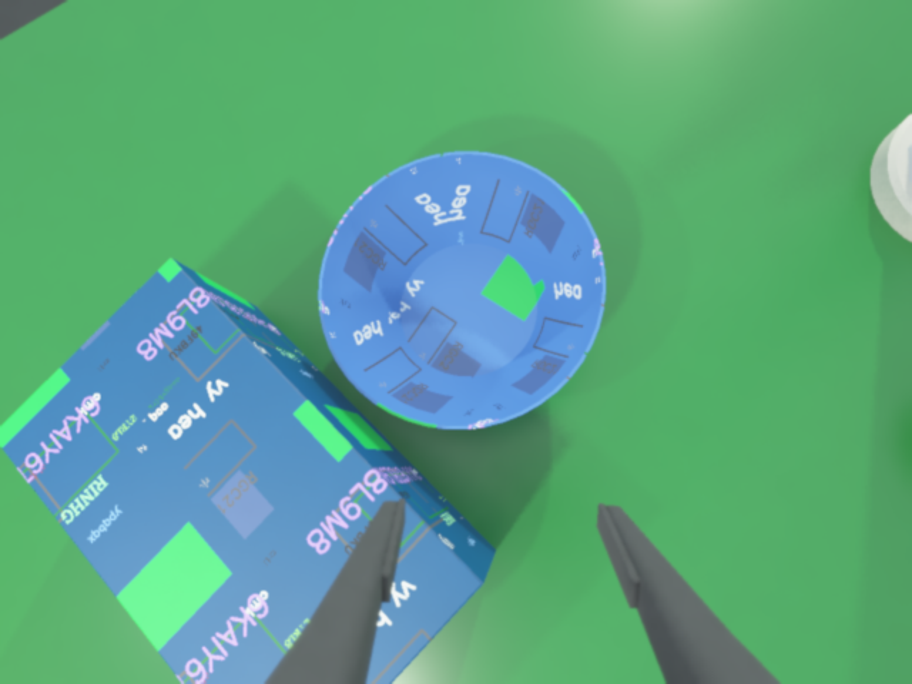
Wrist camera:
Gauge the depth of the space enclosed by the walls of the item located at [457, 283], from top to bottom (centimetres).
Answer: 5.0 cm
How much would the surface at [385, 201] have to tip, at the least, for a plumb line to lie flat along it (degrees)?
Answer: 28 degrees
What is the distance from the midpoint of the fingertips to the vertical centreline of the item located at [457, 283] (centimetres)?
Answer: 10.7 cm
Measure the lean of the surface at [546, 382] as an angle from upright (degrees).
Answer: 29 degrees
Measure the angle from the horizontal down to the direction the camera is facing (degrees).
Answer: 76 degrees
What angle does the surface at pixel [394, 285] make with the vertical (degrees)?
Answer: 37 degrees
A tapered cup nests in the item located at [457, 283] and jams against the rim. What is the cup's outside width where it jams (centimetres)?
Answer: 14.7 cm
